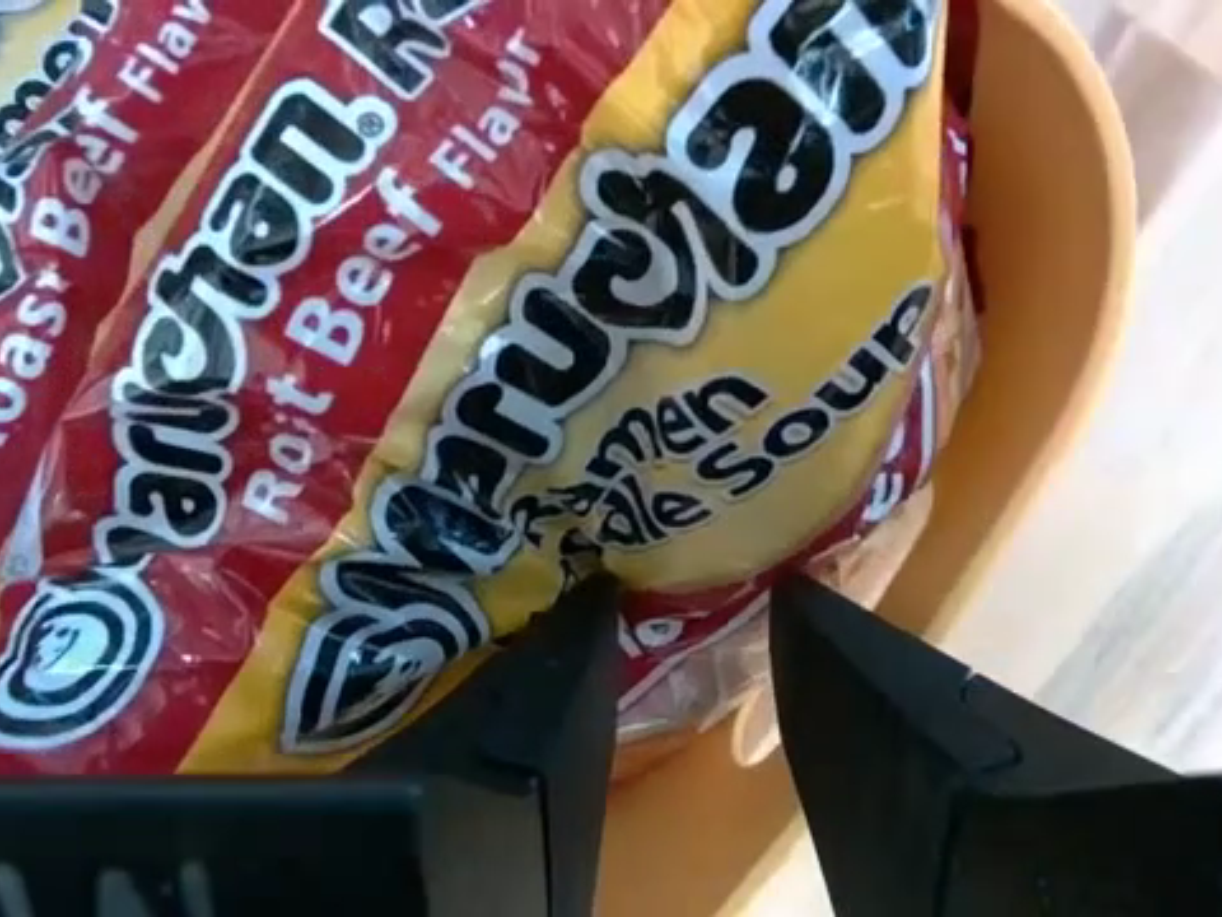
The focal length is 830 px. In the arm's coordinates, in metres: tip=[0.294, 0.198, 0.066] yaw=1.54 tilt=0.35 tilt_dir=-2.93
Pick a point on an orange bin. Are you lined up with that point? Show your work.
Orange bin: pixel (1052, 334)
Where the gripper would land: (689, 609)
Offset right in the picture ≈ 0.044 m
Offset up in the picture ≈ 0.035 m
Picture right, in the arm's axes = (cos(yaw), sin(yaw)) = (cos(1.54), sin(1.54)) = (0.031, 1.000)
Picture up, in the arm's axes = (-sin(yaw), cos(yaw)) = (-1.000, 0.031)
Move = offset right × picture right + offset up × picture up = 0.044 × (0.031, 1.000) + 0.035 × (-1.000, 0.031) = (-0.034, 0.045) m
Target = tip + move = (0.294, 0.198) + (-0.034, 0.045) = (0.260, 0.243) m
Distance to move = √((-0.034)² + 0.045²) = 0.056 m
Lined up (within 0.02 m)? 0.056 ≥ 0.02, so no
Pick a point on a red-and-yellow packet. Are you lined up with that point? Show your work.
Red-and-yellow packet: pixel (632, 411)
Where the gripper would land: (689, 609)
Offset right in the picture ≈ -0.006 m
Offset up in the picture ≈ 0.025 m
Picture right, in the arm's axes = (cos(yaw), sin(yaw)) = (cos(1.54), sin(1.54)) = (0.031, 1.000)
Picture up, in the arm's axes = (-sin(yaw), cos(yaw)) = (-1.000, 0.031)
Move = offset right × picture right + offset up × picture up = -0.006 × (0.031, 1.000) + 0.025 × (-1.000, 0.031) = (-0.025, -0.005) m
Target = tip + move = (0.294, 0.198) + (-0.025, -0.005) = (0.269, 0.193) m
Distance to move = √((-0.025)² + (-0.005)²) = 0.025 m
Lined up (within 0.02 m)? 0.025 ≥ 0.02, so no
